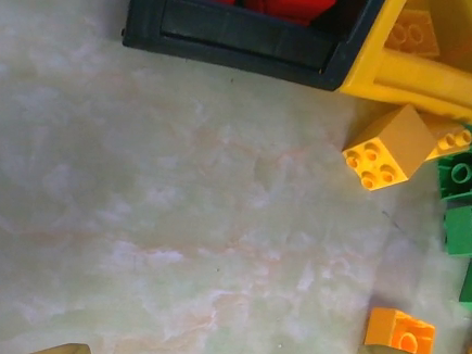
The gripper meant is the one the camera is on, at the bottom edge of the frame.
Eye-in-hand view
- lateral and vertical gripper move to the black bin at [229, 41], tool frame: 0.1 cm to the right, 4.1 cm up
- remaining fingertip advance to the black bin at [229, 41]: 15.2 cm
